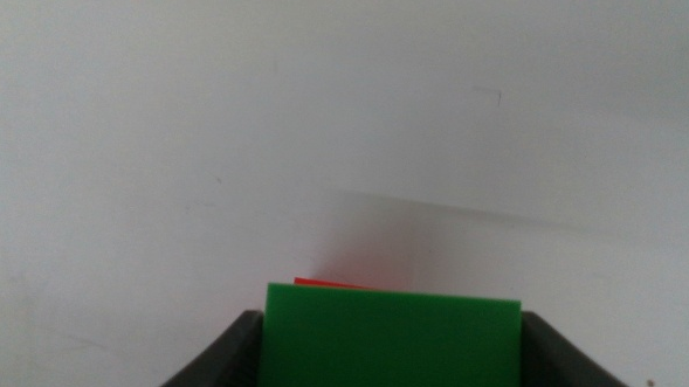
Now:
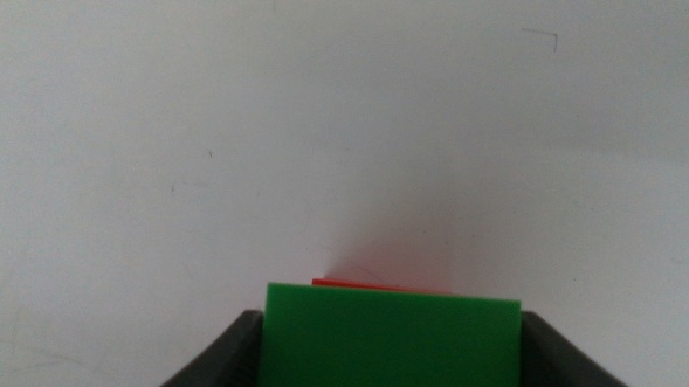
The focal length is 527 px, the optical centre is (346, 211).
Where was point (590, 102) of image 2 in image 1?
[526, 146]
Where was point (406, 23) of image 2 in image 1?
[380, 79]
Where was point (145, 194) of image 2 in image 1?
[163, 211]
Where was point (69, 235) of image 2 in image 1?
[100, 242]
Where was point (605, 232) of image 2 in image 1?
[536, 251]
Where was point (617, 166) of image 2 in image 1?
[547, 199]
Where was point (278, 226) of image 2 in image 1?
[271, 239]
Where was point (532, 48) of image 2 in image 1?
[482, 102]
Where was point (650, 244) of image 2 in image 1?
[573, 263]
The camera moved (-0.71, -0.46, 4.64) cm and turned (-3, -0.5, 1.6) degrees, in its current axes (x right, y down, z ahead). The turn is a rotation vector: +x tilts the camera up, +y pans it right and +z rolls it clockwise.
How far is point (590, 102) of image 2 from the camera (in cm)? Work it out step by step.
Same point in image 1: (526, 146)
Lens distortion: small
Corrected for the turn = (526, 146) rotated by (3, 0.5, -1.6) degrees = (530, 112)
Disparity in x = 530 − 590 = -60 px
Pixels from centre = 530 − 346 = 184 px
Depth = (focal length × move right − pixels from centre × move ahead) ÷ disparity = (527 × (-0.71) − 184 × 4.64) ÷ (-60) = (-374.17 − 853.76) ÷ (-60) = -1227.93 ÷ (-60) = 20.5 cm
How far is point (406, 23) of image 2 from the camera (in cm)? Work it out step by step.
Same point in image 1: (380, 79)
Lens distortion: small
Corrected for the turn = (380, 79) rotated by (3, 0.5, -1.6) degrees = (381, 48)
Disparity in x = 381 − 406 = -25 px
Pixels from centre = 381 − 346 = 35 px
Depth = (focal length × move right − pixels from centre × move ahead) ÷ disparity = (527 × (-0.71) − 35 × 4.64) ÷ (-25) = (-374.17 − 162.4) ÷ (-25) = -536.57 ÷ (-25) = 21.5 cm
